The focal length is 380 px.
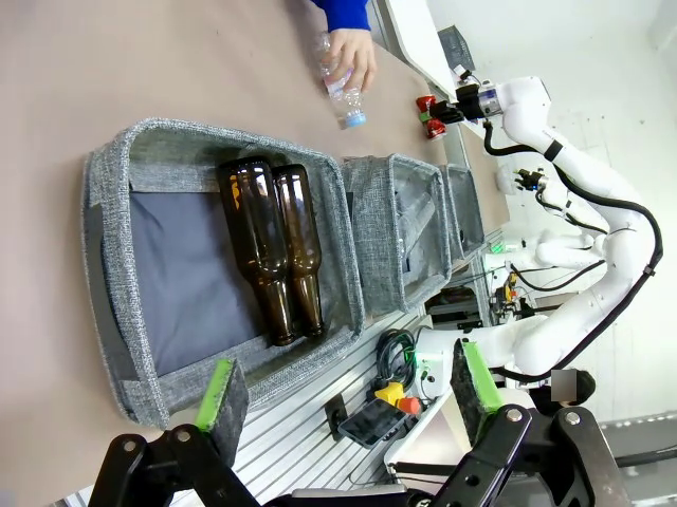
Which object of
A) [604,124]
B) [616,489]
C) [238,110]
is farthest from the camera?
[604,124]

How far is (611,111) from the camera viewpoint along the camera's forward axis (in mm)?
2186

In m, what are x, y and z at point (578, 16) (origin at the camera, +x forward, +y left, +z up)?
(1.995, -1.751, 1.779)

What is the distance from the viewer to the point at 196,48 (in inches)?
14.57

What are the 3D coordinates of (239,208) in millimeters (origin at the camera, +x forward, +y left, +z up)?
(353, 93, 49)

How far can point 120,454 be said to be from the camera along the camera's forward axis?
0.08 m

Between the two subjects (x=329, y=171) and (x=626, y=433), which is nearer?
(x=329, y=171)

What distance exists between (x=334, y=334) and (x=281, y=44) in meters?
0.42

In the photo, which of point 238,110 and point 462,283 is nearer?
point 238,110

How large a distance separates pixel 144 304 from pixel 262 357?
144mm

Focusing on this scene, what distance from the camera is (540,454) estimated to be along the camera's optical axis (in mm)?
87

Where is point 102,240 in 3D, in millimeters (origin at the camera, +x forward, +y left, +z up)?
(235, 165, 14)

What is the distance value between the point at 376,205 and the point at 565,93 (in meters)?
2.78

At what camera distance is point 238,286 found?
383 millimetres

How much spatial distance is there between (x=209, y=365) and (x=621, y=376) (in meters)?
3.53

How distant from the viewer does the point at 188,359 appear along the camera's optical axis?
322 millimetres

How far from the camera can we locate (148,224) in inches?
11.83

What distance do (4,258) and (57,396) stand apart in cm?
10.8

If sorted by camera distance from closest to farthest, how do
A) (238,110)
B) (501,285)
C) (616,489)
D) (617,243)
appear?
(616,489) → (238,110) → (617,243) → (501,285)

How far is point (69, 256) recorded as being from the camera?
0.24m

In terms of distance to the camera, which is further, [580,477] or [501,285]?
[501,285]

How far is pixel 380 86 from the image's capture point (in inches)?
30.89

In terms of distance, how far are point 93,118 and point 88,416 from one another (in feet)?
0.80
